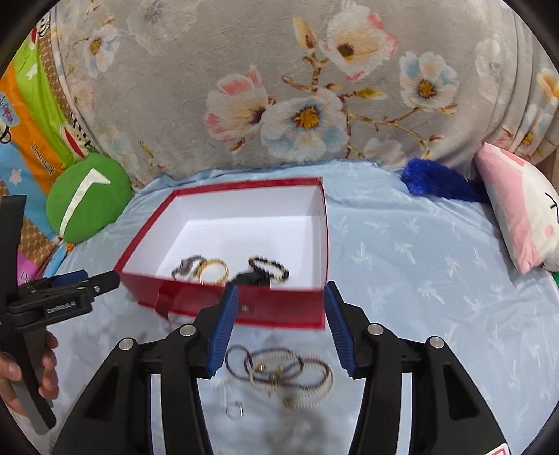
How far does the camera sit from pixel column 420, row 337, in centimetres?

Pixel column 420, row 337 sits about 22.7cm away.

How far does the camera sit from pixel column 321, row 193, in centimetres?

Pixel column 321, row 193 sits about 36.4cm away.

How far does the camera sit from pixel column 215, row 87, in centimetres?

Pixel column 215, row 87 sits about 40.0cm away.

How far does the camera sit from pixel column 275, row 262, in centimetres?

Pixel column 275, row 262 sits about 35.9cm away.

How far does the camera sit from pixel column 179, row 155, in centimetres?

Pixel column 179, row 155 sits about 55.7cm away.

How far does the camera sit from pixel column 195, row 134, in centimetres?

Pixel column 195, row 134 sits about 50.6cm away.

